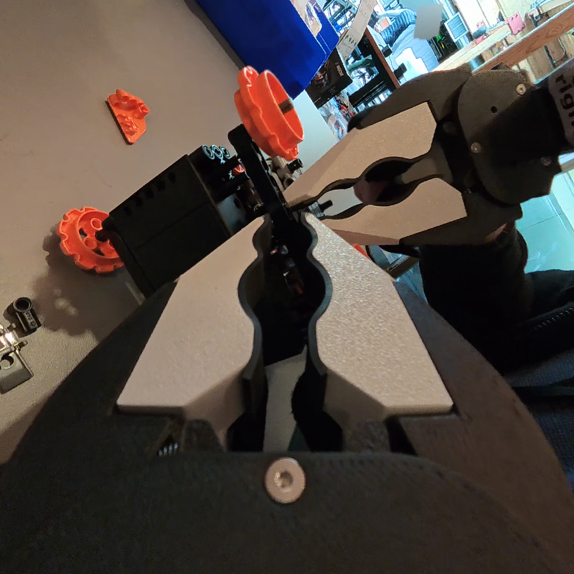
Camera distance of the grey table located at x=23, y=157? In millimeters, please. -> 178 millimeters
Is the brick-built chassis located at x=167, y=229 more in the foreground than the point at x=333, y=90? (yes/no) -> yes
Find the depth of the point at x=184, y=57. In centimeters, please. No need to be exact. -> 34 centimeters
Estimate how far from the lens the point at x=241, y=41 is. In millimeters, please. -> 422 millimeters
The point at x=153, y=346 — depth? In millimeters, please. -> 77 millimeters
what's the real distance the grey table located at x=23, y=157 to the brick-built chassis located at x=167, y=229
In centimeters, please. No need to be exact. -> 11 centimeters
